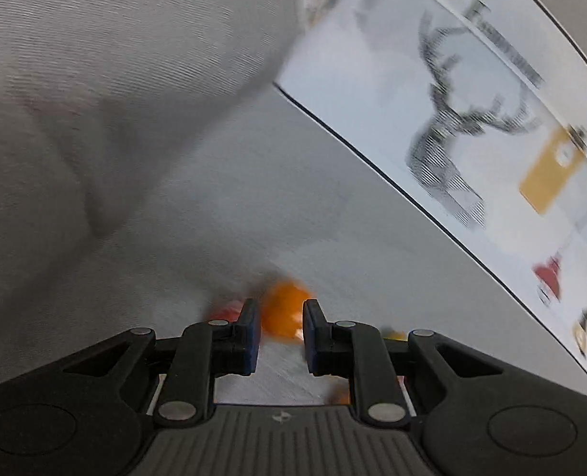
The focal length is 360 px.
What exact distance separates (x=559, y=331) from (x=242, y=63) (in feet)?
1.68

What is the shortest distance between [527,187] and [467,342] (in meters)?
0.22

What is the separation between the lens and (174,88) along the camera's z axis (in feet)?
0.47

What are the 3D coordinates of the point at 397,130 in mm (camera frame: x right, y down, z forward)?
(112, -114, 358)

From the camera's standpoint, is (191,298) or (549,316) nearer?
(191,298)

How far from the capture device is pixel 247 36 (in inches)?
7.11

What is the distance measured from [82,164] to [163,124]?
0.182 feet

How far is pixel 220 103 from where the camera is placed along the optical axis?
0.671 feet

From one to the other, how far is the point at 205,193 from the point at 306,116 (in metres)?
0.13

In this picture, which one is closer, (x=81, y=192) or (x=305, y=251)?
(x=81, y=192)

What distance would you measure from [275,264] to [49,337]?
15.8cm

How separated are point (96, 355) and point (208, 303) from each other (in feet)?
0.47

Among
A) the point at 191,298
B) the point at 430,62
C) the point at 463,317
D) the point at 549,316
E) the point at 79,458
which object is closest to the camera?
the point at 79,458

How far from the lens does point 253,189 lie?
0.26 metres

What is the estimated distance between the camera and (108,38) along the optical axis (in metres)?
0.10

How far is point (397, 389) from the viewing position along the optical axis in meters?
0.07

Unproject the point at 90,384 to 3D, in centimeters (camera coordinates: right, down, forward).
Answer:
(-4.3, 3.2, 6.3)

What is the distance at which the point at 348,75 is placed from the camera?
13.61 inches

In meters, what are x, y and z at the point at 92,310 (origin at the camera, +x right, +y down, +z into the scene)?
(-0.118, 0.044, 0.183)

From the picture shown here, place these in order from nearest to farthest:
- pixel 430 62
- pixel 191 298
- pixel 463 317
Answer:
1. pixel 191 298
2. pixel 463 317
3. pixel 430 62

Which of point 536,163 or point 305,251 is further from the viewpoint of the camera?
point 536,163

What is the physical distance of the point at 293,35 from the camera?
0.773 ft

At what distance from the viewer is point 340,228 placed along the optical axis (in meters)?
0.29
